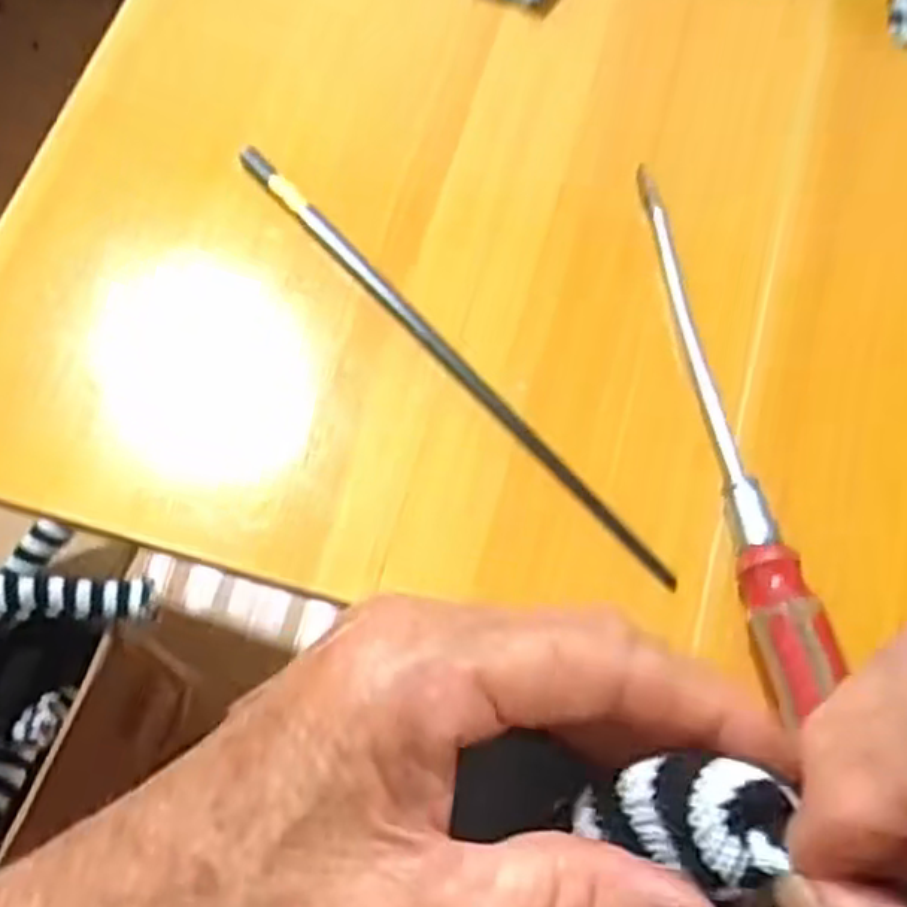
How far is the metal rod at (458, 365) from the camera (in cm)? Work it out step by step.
Edges: (240, 150), (676, 586)
Real size ≈ 23.0 cm
Size in the image = √((676 - 240)² + (586 - 150)²) = 617 px
Focal length ≈ 1010 px
Depth = focal length × real size / size in the image = 1010 × 23.0 / 617 = 37.6 cm
